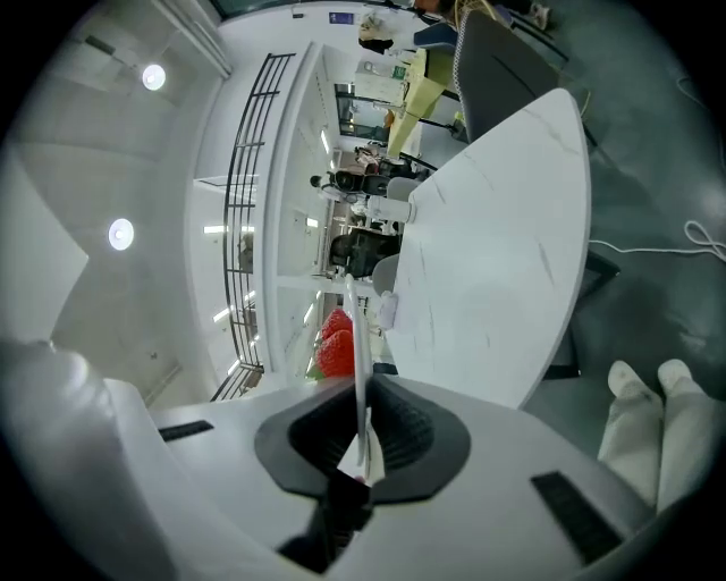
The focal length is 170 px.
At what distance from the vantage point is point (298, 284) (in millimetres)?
3375

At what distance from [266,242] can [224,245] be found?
1.213 meters

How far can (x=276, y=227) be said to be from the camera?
3.015m

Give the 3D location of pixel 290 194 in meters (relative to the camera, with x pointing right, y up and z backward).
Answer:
(-1.641, 2.098, -3.296)

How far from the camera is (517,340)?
0.183 metres

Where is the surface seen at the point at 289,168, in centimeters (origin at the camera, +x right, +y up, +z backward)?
(-155.1, 248.6, -289.7)

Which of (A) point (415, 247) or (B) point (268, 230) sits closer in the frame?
(A) point (415, 247)

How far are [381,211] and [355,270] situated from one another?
0.973m

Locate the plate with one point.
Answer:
(359, 325)

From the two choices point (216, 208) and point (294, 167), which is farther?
point (216, 208)

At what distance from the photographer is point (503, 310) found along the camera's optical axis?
0.715 feet

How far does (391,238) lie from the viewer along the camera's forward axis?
1477mm

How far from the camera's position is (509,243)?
0.696 ft

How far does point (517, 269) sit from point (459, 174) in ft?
0.993

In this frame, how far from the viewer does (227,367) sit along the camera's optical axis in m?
5.190

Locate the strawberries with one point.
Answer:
(334, 342)

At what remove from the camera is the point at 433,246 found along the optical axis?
19.04 inches

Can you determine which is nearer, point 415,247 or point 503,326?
point 503,326

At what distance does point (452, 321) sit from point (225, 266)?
456.5 cm
